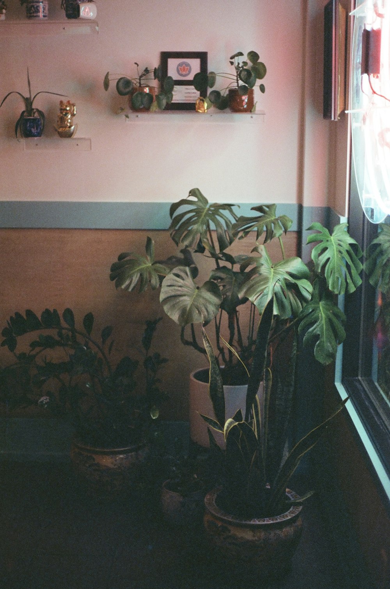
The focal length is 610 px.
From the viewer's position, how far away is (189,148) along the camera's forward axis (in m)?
3.10

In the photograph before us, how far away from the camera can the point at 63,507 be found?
2861mm

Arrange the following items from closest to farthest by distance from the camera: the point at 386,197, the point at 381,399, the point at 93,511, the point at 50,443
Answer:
1. the point at 386,197
2. the point at 381,399
3. the point at 93,511
4. the point at 50,443

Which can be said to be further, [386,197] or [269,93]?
[269,93]

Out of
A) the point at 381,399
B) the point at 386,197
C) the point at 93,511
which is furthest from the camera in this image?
the point at 93,511

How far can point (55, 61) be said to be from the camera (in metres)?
3.06

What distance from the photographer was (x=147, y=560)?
96.7 inches

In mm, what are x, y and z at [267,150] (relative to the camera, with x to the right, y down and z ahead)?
(366, -728, 3100)

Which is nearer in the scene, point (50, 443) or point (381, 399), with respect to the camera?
point (381, 399)

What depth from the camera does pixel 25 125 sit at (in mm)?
3043

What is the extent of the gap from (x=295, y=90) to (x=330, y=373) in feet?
4.58

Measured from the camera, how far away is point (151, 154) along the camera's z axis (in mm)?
3109

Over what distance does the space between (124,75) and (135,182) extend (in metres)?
0.53

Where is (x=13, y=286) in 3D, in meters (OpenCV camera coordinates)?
(-0.97, -0.04, 3.27)

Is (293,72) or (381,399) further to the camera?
(293,72)

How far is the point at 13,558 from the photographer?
245 centimetres

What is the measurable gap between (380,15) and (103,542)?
2.24 meters

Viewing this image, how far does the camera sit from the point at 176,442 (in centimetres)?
288

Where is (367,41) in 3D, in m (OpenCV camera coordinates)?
(0.54, -0.80, 1.93)

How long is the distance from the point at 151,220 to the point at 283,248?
2.30ft

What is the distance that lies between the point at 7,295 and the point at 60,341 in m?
0.55

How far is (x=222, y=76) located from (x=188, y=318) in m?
1.41

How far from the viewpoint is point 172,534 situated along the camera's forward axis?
264 cm
